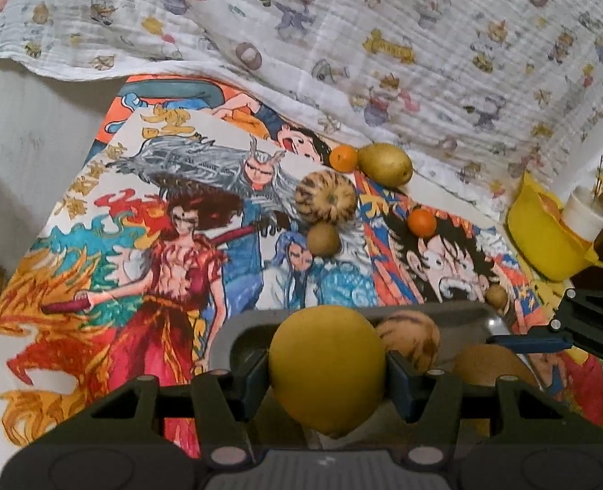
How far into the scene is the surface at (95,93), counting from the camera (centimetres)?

about 37.7 cm

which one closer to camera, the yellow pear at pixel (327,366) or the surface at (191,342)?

the yellow pear at pixel (327,366)

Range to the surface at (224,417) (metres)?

about 0.074 m

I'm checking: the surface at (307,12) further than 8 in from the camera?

yes

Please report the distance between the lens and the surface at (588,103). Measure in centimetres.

about 38.8 cm

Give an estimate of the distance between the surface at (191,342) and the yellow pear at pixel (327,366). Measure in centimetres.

about 8.9 cm

